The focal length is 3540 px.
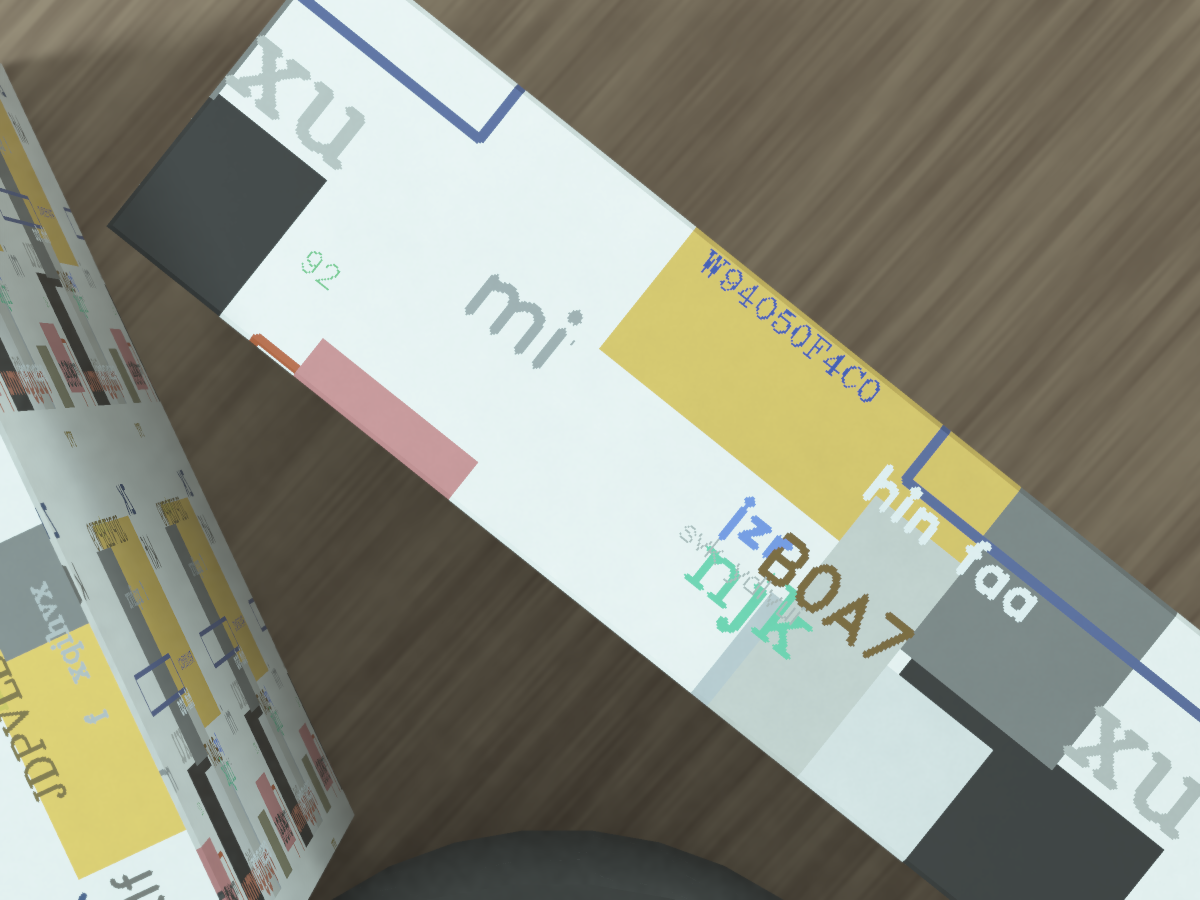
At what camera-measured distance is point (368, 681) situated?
0.736 metres

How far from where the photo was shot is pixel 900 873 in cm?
73.7

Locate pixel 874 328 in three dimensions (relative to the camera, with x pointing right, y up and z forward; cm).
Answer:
(5.7, 2.5, 73.5)

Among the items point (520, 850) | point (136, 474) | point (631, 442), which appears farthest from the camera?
point (520, 850)

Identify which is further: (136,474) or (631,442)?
(136,474)

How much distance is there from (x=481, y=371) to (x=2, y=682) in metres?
0.094

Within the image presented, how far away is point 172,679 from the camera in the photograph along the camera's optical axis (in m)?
0.583

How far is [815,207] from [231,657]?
0.161m

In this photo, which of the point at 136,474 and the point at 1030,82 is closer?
the point at 136,474

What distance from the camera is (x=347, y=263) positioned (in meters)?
0.573

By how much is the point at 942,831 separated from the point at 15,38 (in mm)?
279

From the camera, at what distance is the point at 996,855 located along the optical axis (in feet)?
1.886

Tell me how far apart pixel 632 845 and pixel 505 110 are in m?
0.203

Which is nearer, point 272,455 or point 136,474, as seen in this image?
point 136,474

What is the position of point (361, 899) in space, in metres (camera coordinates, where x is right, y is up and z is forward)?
(-0.047, -0.088, 0.693)

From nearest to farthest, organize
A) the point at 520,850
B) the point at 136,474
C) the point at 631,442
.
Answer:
the point at 631,442 → the point at 136,474 → the point at 520,850

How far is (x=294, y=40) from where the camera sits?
572 millimetres

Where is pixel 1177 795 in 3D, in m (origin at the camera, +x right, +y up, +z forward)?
(0.094, -0.056, 0.575)

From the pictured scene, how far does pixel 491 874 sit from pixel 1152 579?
0.531 ft

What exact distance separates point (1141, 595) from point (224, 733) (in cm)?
15.9

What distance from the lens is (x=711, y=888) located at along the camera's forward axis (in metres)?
0.684

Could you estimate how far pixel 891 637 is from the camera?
574 mm

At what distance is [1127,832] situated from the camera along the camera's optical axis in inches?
22.63
